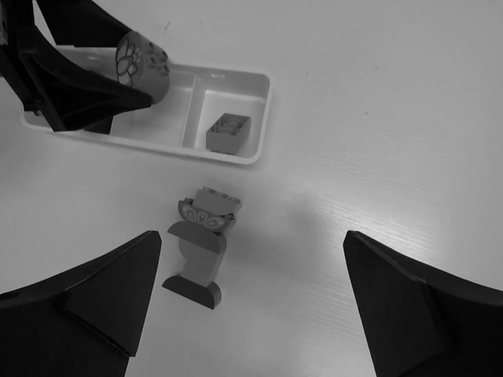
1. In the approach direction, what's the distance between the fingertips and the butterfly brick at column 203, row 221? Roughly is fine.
11cm
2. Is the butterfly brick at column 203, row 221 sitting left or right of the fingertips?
Left
